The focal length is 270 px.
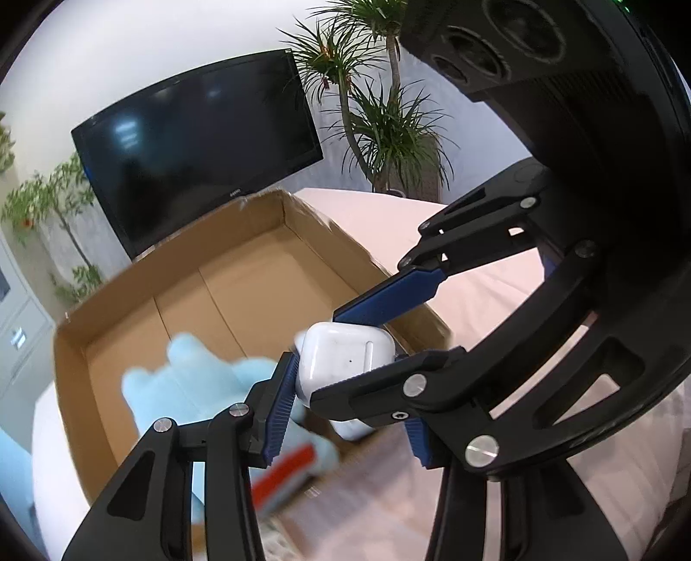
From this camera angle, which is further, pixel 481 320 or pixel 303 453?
pixel 481 320

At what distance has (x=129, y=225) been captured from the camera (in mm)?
787

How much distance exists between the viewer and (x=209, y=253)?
384mm

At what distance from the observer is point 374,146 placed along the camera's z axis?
1.349 meters

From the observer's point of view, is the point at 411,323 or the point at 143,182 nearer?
the point at 411,323

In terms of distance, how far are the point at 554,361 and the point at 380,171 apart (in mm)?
1418

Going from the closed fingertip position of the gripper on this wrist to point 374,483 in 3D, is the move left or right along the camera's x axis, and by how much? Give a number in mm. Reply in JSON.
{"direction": "right", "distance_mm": 34}

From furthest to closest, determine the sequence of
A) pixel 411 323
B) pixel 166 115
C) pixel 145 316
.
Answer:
1. pixel 166 115
2. pixel 145 316
3. pixel 411 323

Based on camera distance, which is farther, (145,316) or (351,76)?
(351,76)

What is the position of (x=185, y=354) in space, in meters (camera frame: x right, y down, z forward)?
(-0.158, 0.071, 0.228)

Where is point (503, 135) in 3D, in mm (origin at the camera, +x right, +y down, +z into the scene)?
(1044, -960, 1273)

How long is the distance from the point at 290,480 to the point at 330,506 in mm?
81

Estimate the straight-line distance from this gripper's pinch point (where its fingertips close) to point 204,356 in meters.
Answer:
0.179

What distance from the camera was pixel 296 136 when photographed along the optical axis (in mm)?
1225

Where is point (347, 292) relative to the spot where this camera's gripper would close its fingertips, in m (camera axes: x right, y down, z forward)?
(0.007, -0.023, 0.240)

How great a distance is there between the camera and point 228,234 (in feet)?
1.287

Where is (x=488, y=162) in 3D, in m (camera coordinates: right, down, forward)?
(0.985, -0.822, 1.449)

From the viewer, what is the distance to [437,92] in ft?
4.286

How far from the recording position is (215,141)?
94.3cm

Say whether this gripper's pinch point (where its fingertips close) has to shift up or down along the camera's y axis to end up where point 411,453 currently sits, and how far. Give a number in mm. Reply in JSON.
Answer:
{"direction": "down", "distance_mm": 143}

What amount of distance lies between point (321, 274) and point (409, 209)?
17.25 inches

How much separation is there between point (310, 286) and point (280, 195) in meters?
0.159

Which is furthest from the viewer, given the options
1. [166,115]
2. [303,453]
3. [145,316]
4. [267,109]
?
[267,109]

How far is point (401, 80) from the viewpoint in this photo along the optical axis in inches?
52.88

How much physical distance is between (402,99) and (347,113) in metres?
0.473

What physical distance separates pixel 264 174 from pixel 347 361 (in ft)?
4.189

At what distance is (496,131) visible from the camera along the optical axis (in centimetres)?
128.5
